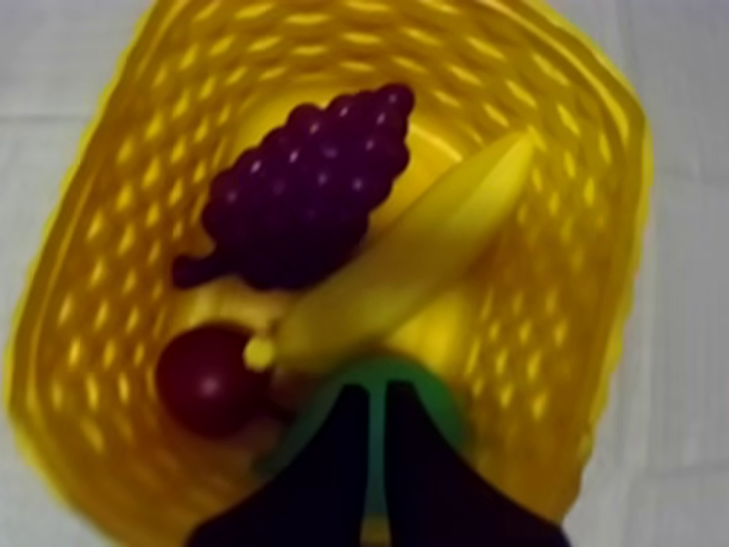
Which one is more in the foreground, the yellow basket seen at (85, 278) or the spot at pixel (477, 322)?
The yellow basket seen at (85, 278)
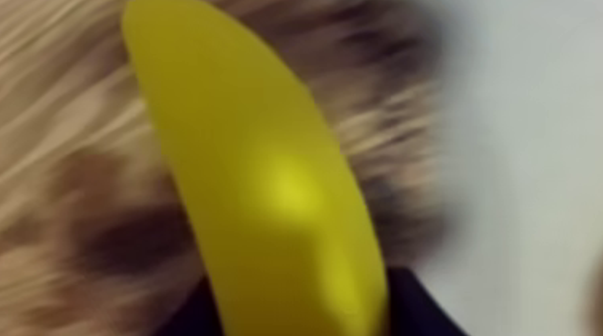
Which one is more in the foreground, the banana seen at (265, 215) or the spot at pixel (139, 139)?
The banana seen at (265, 215)
